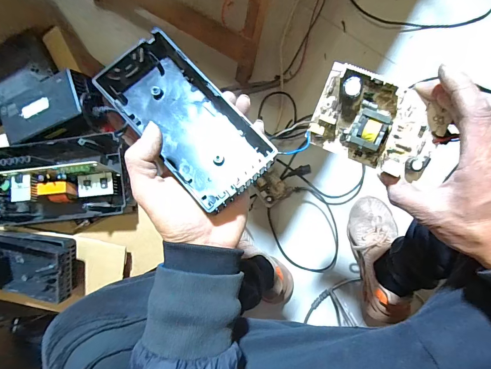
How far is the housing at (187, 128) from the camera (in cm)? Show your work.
Edge pixels: (126, 52), (248, 187)
Real size ≈ 17.5 cm
Apparent size = √((248 - 126)² + (187 - 52)²) = 182 px
Focal length ≈ 310 px
Distance from the camera = focal length × real size / apparent size = 310 × 17.5 / 182 = 29.8 cm
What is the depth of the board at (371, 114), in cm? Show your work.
Edge pixels: (319, 100), (435, 146)
Real size ≈ 12.2 cm
Apparent size = √((435 - 319)² + (146 - 100)²) = 125 px
Distance from the camera = focal length × real size / apparent size = 310 × 12.2 / 125 = 30.3 cm
